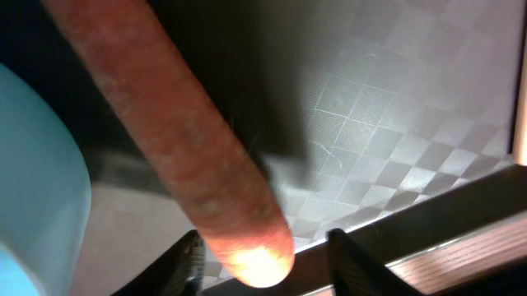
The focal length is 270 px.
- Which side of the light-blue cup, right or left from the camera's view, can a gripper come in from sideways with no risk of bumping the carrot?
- left
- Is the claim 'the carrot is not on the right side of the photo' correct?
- yes
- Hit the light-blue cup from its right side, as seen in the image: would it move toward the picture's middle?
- no
